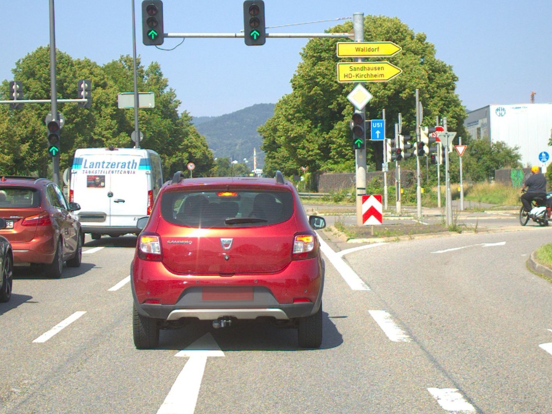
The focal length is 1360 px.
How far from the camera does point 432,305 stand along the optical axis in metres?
16.6

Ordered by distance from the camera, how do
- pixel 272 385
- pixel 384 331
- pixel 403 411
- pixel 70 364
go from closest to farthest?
pixel 403 411, pixel 272 385, pixel 70 364, pixel 384 331

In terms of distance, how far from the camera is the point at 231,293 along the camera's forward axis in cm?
1186

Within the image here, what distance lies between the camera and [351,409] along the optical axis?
9.14 meters

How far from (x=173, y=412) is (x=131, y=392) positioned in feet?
3.52

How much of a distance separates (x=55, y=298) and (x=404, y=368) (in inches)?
314

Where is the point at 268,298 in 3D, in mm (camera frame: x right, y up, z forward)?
(-65, -769, 11534)

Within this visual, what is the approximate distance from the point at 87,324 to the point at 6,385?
4461 mm

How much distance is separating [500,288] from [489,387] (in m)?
9.03

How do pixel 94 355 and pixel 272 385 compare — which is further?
pixel 94 355

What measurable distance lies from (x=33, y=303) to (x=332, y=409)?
8.58m

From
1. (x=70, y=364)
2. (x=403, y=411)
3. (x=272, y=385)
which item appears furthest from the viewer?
(x=70, y=364)

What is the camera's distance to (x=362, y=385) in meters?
10.3

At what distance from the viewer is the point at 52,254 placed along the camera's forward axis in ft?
67.8

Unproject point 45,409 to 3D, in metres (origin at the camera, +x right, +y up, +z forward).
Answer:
(-1.57, -1.37, 9.29)

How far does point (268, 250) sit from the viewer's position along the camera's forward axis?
11.8 meters

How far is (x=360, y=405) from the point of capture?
9390mm

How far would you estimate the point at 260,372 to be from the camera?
1091cm

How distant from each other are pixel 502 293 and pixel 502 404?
354 inches

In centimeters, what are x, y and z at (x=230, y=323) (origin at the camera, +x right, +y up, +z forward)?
(-39, -101, 1182)

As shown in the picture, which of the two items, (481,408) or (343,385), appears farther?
(343,385)

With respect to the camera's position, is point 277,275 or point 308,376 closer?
point 308,376

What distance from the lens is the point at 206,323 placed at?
1258cm
